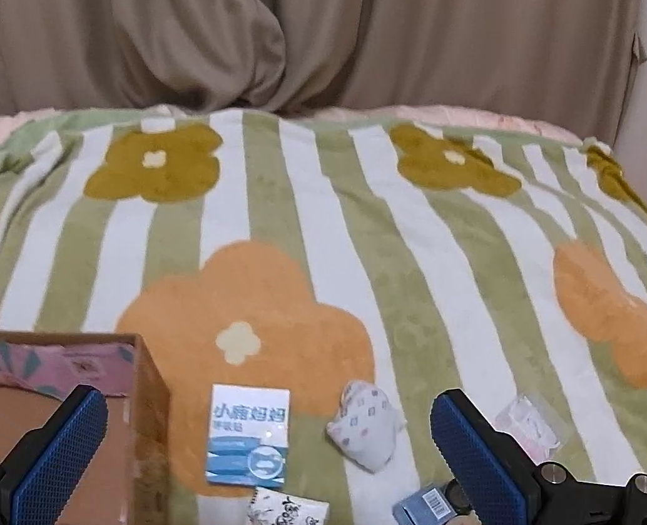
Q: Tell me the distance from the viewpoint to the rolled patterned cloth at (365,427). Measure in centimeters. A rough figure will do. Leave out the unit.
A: 30
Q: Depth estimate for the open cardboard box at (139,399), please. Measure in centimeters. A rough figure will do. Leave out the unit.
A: 23
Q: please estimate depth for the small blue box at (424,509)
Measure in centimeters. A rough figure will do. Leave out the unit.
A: 26
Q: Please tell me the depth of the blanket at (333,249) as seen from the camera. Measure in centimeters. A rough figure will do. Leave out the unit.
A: 50
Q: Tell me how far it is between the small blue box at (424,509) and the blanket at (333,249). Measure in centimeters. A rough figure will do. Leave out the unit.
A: 33
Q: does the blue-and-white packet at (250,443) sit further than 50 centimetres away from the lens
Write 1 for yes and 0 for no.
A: 0
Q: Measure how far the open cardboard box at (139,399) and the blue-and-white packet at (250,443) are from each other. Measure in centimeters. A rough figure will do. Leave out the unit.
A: 10
